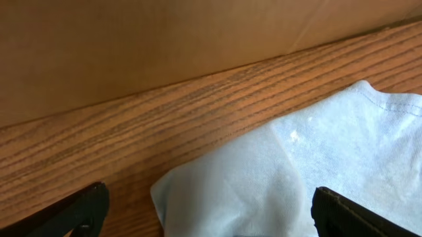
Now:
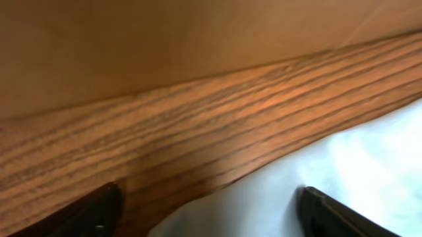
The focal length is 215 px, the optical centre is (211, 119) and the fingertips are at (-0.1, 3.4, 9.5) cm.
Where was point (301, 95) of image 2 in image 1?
[257, 91]
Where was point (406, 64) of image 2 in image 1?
[337, 65]
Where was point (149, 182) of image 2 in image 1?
[150, 154]
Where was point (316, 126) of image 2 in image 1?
[266, 113]
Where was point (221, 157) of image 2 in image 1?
[199, 137]
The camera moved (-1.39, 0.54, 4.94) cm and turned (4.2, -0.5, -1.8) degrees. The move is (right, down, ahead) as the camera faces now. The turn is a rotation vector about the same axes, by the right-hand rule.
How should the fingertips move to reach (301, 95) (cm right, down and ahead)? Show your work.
Match in image 1: (257, 91)
Lens distortion: small
With the camera's turn undone = (257, 91) rotated by (-4.2, 0.5, 1.8) degrees = (259, 108)
Shift in x = 259 - 301 = -42 px
Pixels from centre = 259 - 211 = 48 px
Depth = (focal length * move right - pixels from centre * move ahead) / shift = (215 * (-1.39) - 48 * 4.94) / (-42) = (-298.85 - 237.12) / (-42) = -535.97 / (-42) = 12.8 cm
Right of the camera = (x - centre x) * depth / focal length = (301 - 211) * 12.8 / 215 = 5.4 cm
Down from the camera = (y - centre y) * depth / focal length = (95 - 119) * 12.8 / 215 = -1.4 cm
Offset = (right, down, depth) - fingertips = (5.4, -1.4, 12.8) - (-0.1, 3.4, 9.5) = (5.5, -4.8, 3.3) cm
Would the fingertips close on that exact spot? no
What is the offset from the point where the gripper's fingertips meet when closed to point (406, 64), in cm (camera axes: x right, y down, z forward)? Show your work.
Match in image 1: (337, 65)
Lens distortion: small
With the camera's turn undone = (337, 65) rotated by (-4.2, 0.5, 1.8) degrees = (339, 85)
Shift in x = 339 - 406 = -67 px
Pixels from centre = 339 - 211 = 128 px
Depth = (focal length * move right - pixels from centre * move ahead) / shift = (215 * (-1.39) - 128 * 4.94) / (-67) = (-298.85 - 632.32) / (-67) = -931.17 / (-67) = 13.9 cm
Right of the camera: about 12.8 cm
Down from the camera: about -3.6 cm
Offset = (right, down, depth) - fingertips = (12.8, -3.6, 13.9) - (-0.1, 3.4, 9.5) = (12.9, -7.0, 4.4) cm
Would the fingertips close on that exact spot? no
